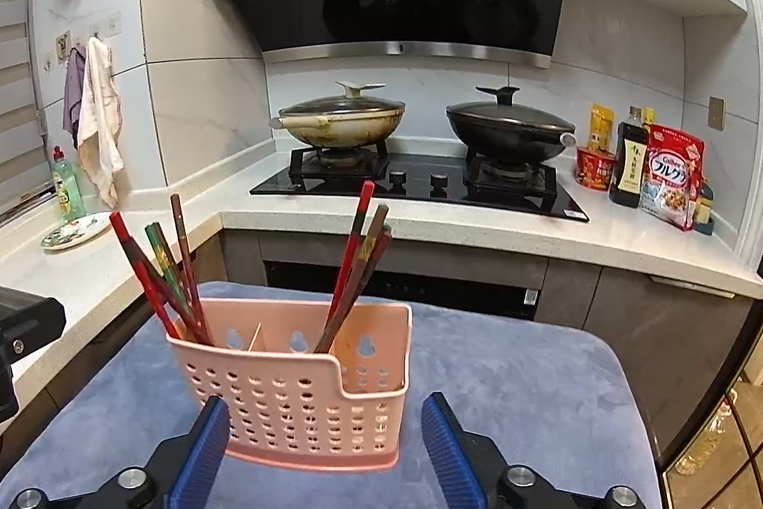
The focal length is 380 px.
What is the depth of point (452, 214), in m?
0.67
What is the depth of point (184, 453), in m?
0.09
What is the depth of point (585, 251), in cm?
57.1
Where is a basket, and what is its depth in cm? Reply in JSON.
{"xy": [321, 412], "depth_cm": 28.6}
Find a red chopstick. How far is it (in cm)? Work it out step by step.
Position in the image: (352, 249)
Edges: (335, 309), (370, 180)
Size in the image = sqrt((370 - 335)**2 + (309 - 180)**2) = 134 px
True size ~ 10.0 cm
Depth = focal length * true size / size in the image = 380 * 10.0 / 134 = 28.4 cm
